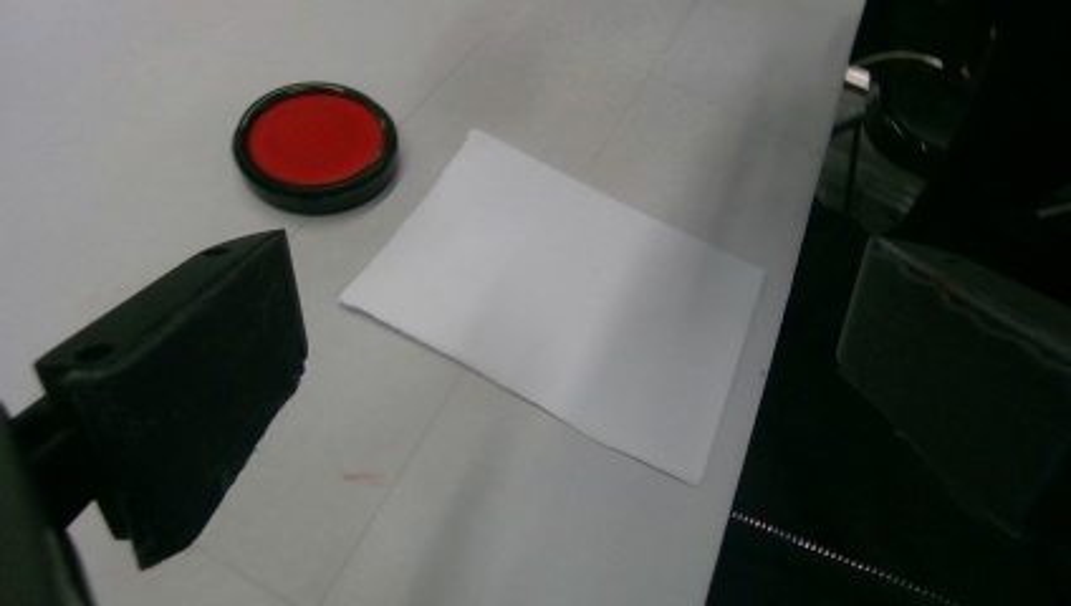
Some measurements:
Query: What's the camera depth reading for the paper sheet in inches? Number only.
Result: 9.0
